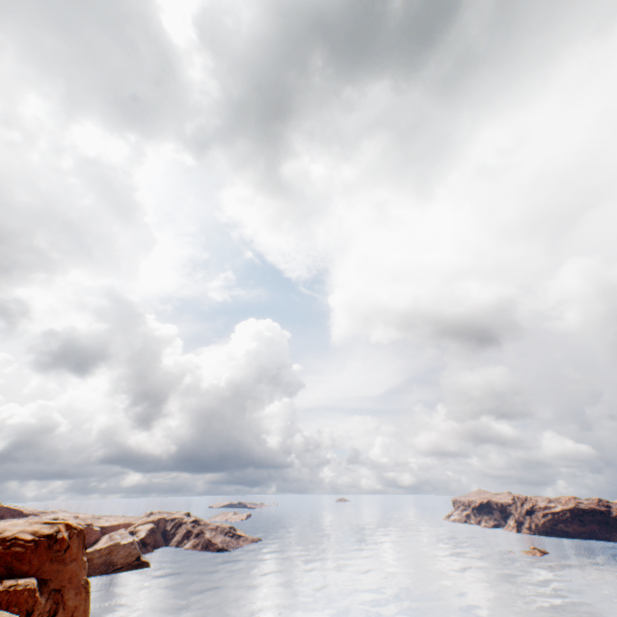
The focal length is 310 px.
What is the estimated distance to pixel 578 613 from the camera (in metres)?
61.3

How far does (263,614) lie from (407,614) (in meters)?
28.7

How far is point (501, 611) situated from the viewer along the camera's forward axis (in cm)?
6238

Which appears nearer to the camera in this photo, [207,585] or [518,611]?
[518,611]

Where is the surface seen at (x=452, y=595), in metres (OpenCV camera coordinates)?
(33.20, 66.07, 71.06)

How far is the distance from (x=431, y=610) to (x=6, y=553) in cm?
7406

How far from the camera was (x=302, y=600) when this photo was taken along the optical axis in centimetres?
6906

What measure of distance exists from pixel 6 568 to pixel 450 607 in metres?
77.7

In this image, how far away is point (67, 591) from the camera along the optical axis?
36.7m

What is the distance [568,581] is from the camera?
79250 mm

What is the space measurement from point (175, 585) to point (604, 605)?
3839 inches

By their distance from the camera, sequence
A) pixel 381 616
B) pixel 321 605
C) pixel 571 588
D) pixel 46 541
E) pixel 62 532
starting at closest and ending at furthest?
pixel 46 541 < pixel 62 532 < pixel 381 616 < pixel 321 605 < pixel 571 588

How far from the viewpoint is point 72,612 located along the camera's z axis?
119 feet

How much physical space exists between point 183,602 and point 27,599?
5261 cm

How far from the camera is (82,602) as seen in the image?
126 feet

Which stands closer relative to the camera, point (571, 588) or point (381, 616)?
point (381, 616)

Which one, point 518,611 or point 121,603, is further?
point 121,603

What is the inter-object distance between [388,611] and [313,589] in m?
20.7

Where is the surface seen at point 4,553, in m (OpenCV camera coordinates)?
(-32.41, 26.15, 32.88)

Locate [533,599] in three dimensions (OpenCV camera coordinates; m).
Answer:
(50.03, 64.60, 68.56)

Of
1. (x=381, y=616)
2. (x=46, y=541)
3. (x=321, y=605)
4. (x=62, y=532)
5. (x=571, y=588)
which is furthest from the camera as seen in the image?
(x=571, y=588)

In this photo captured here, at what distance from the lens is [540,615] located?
6053 cm

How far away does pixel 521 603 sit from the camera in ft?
218
